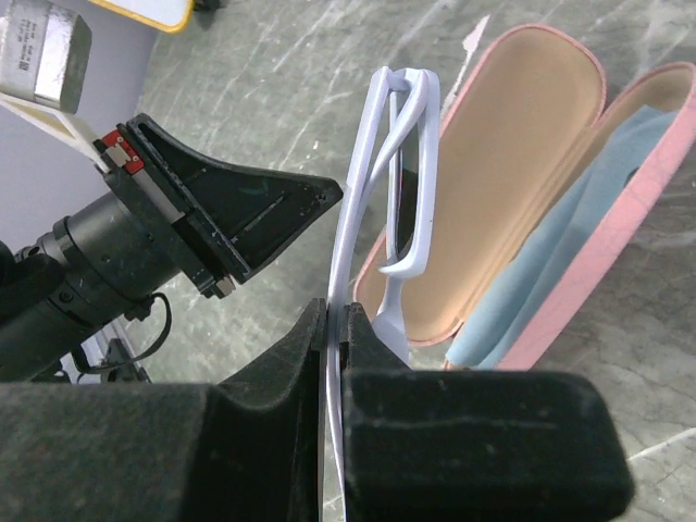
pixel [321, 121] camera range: 329 millimeters.
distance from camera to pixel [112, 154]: 194 millimeters.
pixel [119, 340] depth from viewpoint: 554 millimeters.
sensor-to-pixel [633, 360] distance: 179 millimeters.
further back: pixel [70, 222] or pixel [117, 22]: Pixel [117, 22].
